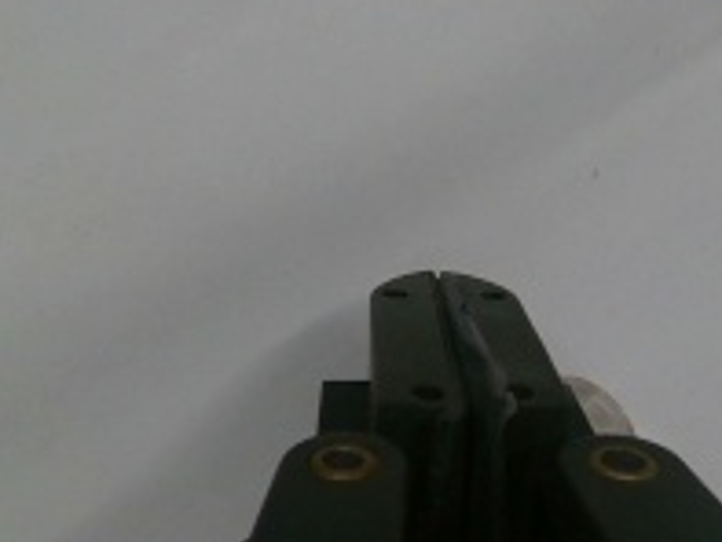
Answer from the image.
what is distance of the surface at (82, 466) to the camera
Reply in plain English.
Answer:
11.2 cm from the camera.
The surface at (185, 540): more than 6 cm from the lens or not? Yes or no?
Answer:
yes
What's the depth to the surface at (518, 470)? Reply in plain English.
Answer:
7.7 cm, roughly.
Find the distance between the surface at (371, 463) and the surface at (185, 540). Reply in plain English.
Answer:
It comes to 4.8 cm.
